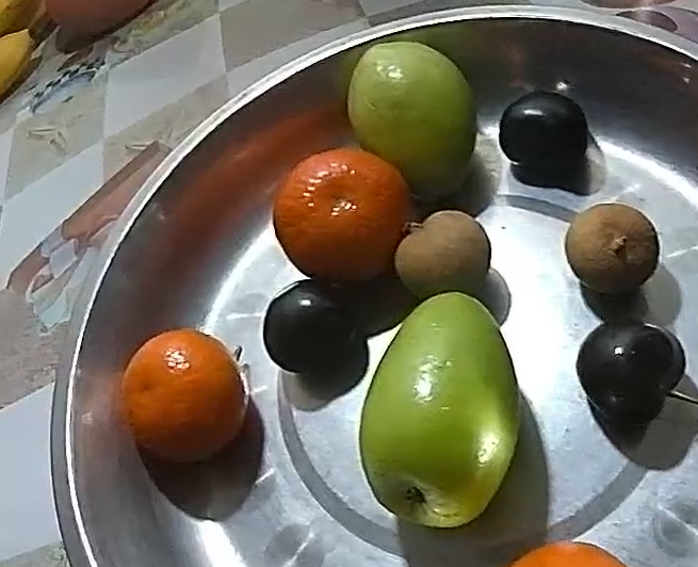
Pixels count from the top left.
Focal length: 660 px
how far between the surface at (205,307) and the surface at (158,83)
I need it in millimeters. 149
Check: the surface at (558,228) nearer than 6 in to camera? No.
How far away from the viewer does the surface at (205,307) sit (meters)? 0.213
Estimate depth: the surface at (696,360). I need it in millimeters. 156
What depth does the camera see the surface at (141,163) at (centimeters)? 27.4
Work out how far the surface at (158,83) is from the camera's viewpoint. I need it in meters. 0.305
